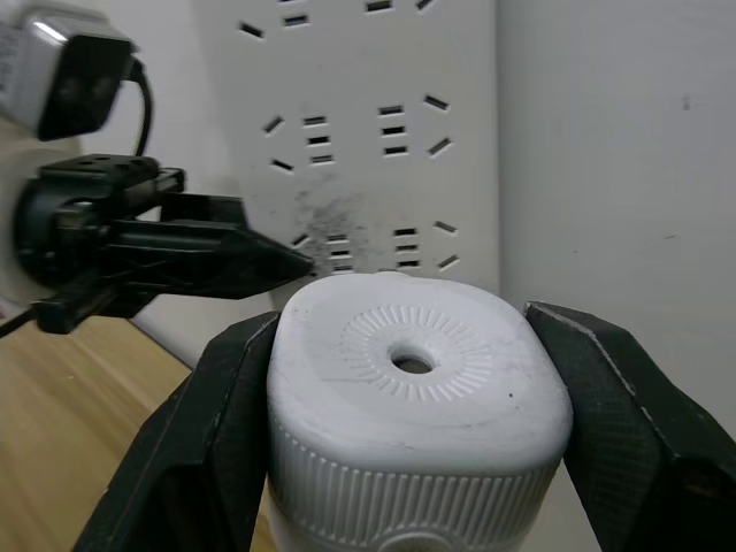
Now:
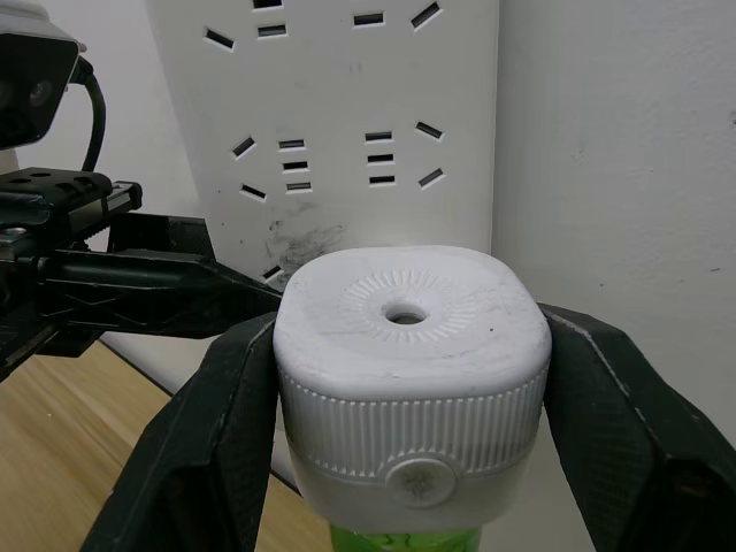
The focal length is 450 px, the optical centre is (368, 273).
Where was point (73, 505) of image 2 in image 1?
[93, 458]
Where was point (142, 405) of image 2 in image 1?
[159, 373]
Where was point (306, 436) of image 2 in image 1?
on the gripper
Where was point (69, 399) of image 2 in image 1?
[89, 364]
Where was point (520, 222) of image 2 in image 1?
[513, 204]
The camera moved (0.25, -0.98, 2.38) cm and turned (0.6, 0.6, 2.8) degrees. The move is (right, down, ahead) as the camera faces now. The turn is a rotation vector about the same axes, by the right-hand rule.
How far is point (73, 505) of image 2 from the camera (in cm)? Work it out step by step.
Match in image 1: (93, 458)
Lens distortion: too large to triangulate
Depth by eye ≈ 33.9 cm
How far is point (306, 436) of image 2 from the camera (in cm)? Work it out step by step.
Match in image 1: it moves with the camera, so can't triangulate
Depth by eye ≈ 8.1 cm
